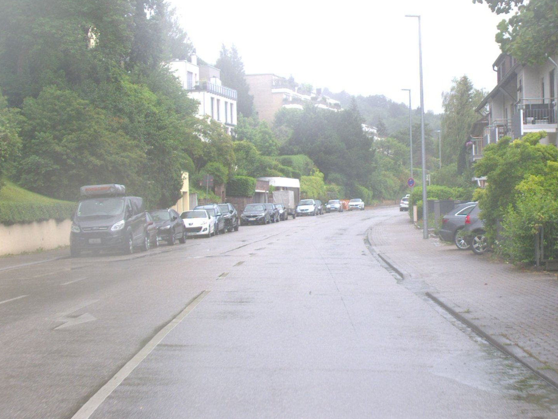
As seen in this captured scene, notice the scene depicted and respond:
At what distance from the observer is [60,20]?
58921 millimetres

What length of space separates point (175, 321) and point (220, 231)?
4888cm

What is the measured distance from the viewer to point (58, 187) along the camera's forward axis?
2174 inches

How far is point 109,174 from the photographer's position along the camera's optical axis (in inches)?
2209

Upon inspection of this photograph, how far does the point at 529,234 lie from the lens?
27.2 meters

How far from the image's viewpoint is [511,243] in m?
30.7

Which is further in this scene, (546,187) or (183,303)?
(546,187)

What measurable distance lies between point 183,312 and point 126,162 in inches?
1470

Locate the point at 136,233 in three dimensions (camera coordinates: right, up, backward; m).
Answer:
(-4.61, -0.77, -43.36)

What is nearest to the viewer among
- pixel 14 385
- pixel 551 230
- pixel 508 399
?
pixel 508 399

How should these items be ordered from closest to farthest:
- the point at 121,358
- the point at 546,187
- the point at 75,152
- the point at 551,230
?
the point at 121,358 < the point at 551,230 < the point at 546,187 < the point at 75,152

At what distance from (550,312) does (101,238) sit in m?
27.1

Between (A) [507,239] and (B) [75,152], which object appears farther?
(B) [75,152]

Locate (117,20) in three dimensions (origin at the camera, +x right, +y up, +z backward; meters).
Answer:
(-7.25, 8.38, -60.07)

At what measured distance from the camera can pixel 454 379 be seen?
12.0 m

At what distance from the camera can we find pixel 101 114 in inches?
2202

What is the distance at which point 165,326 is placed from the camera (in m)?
16.6

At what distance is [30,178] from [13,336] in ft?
136

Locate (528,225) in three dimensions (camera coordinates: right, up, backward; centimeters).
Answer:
(510, -33, -2715)

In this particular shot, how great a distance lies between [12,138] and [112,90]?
1469cm

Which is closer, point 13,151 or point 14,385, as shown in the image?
point 14,385

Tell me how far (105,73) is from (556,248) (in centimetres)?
4329

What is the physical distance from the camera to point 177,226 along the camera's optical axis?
53.8m
